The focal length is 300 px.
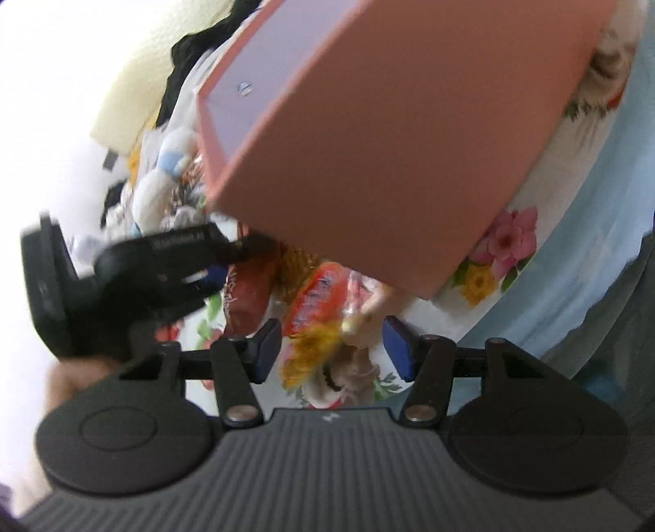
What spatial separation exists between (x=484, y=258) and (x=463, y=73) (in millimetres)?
100

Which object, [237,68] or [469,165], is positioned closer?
[469,165]

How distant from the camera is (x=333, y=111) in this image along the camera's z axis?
7.8 centimetres

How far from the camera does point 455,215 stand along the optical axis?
126 millimetres

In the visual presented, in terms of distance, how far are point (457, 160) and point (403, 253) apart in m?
0.045

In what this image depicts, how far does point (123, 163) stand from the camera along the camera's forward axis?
177.5 cm

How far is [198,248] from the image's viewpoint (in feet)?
0.590

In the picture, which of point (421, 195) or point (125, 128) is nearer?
point (421, 195)

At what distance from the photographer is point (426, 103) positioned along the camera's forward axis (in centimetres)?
8.6

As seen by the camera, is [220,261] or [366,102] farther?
[220,261]

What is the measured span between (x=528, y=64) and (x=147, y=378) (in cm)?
18.0

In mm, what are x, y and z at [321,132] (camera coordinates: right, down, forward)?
(-3, -33, 80)

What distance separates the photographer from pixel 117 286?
135 mm

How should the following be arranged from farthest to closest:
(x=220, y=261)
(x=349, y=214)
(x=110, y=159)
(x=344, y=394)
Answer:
(x=110, y=159) > (x=220, y=261) > (x=344, y=394) > (x=349, y=214)

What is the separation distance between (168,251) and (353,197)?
0.399 feet

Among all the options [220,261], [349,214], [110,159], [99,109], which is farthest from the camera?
[110,159]

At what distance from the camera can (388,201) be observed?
0.105m

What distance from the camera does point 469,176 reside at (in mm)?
115

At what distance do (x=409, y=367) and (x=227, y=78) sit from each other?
383 mm

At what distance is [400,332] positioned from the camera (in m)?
0.108

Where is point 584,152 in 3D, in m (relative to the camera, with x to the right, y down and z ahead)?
(0.142, -0.056, 0.120)

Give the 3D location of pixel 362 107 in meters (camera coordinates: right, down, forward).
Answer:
(0.009, -0.042, 0.080)

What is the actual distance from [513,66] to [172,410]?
15.7 centimetres
